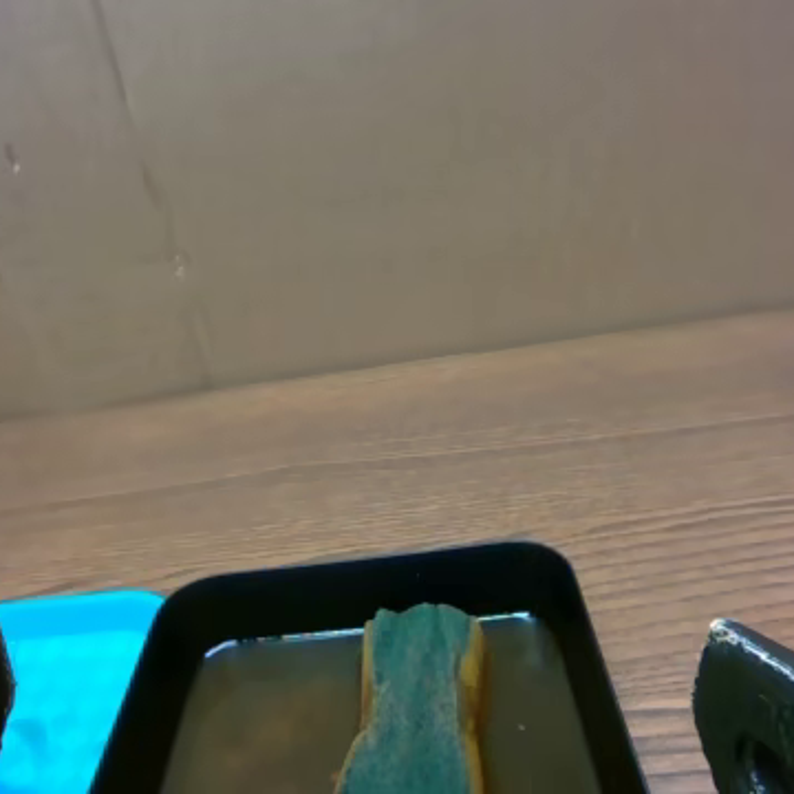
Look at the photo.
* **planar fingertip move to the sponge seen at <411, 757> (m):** right: 0.02; down: 0.15
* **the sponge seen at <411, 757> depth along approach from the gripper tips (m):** 0.10
